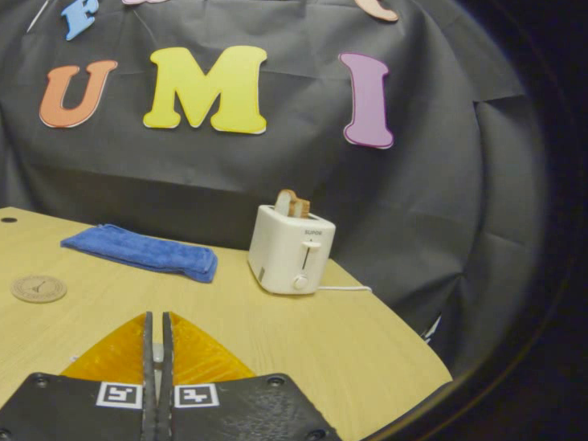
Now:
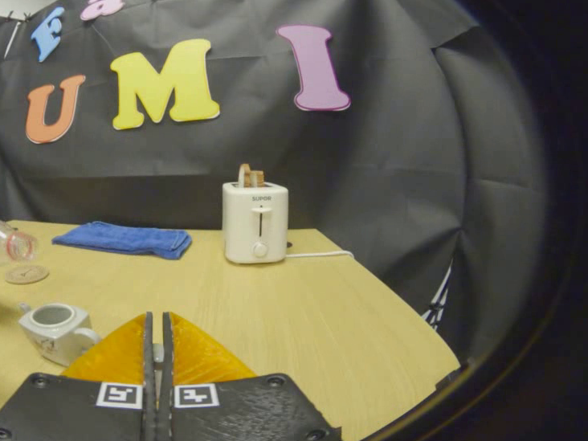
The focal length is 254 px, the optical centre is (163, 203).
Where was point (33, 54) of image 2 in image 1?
[61, 31]
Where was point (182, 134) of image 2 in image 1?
[221, 145]
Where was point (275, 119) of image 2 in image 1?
[321, 146]
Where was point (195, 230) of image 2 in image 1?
[219, 248]
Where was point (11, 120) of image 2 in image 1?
[25, 97]
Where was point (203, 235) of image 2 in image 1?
[229, 255]
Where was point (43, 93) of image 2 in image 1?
[66, 74]
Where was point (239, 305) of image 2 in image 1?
[288, 342]
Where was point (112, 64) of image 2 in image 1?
[153, 56]
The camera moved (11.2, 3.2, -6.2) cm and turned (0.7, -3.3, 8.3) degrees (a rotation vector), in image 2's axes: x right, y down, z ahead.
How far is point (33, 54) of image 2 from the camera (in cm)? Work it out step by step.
In image 1: (61, 31)
Lens distortion: too large to triangulate
Depth by eye ≈ 97.8 cm
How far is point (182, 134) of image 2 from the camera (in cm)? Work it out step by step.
In image 1: (221, 145)
Lens distortion: too large to triangulate
Depth by eye ≈ 71.1 cm
